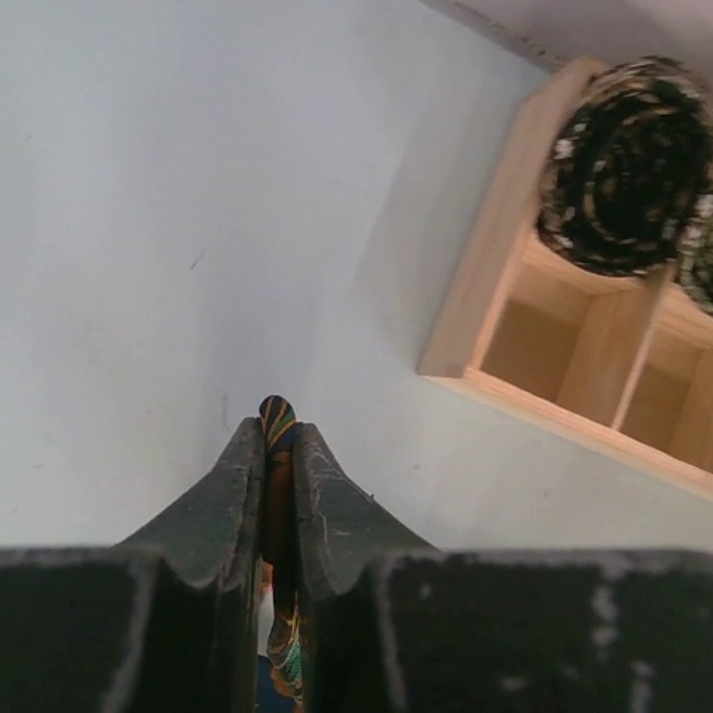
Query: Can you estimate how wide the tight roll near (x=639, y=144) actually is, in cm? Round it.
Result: That'd be about 6 cm.
